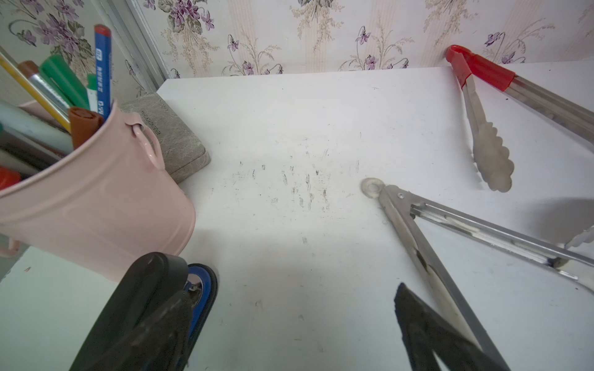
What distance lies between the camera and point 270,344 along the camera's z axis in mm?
143

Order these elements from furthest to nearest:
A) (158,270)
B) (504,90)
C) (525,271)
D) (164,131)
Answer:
1. (504,90)
2. (164,131)
3. (525,271)
4. (158,270)

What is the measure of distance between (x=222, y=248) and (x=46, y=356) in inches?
5.32

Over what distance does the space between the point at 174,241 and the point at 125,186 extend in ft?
0.213

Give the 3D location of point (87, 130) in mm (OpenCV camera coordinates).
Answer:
(-111, -26, 112)

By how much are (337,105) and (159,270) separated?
0.930ft

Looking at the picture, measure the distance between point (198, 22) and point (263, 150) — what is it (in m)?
0.263

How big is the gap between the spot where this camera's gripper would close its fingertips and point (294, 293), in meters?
0.073

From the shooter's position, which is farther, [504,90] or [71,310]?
[504,90]

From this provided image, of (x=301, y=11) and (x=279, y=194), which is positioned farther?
(x=301, y=11)

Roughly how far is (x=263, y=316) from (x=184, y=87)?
378mm

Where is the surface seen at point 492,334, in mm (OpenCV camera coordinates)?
(131, 93, 137)

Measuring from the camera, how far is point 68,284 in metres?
0.180

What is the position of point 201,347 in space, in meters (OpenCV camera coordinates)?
(-0.064, 0.108, 0.146)

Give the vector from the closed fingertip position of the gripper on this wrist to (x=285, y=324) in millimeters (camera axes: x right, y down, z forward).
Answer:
(-6, 45, 54)

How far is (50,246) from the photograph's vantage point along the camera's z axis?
120 millimetres

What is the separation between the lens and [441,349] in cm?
6.6

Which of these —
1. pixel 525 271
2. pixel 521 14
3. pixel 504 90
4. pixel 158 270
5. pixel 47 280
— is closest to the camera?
pixel 158 270

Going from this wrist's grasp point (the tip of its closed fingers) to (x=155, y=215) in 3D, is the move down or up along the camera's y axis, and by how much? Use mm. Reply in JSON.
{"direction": "up", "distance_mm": 28}

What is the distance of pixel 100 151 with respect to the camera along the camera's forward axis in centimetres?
11.4

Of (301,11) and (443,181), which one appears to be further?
(301,11)

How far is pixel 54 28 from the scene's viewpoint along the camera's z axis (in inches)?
10.68

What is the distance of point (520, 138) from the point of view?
0.794ft

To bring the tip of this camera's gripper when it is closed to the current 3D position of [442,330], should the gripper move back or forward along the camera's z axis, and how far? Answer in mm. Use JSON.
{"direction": "back", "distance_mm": 27}

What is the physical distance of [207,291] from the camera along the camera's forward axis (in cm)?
16.1

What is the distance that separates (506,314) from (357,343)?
0.105m

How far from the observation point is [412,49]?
369 millimetres
